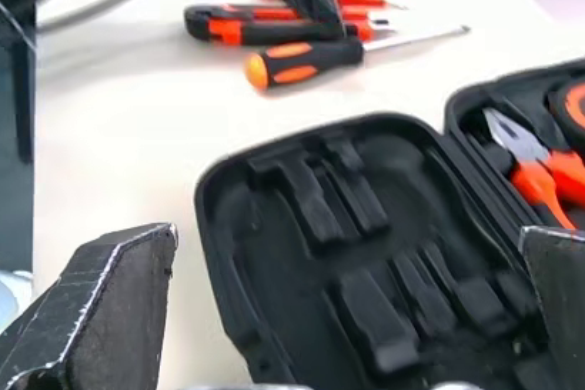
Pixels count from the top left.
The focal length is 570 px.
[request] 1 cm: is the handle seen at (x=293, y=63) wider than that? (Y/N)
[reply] Y
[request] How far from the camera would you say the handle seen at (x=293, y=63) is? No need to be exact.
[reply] The handle seen at (x=293, y=63) sits about 37 cm away.
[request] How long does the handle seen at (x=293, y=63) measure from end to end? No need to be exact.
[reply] 8 cm end to end.
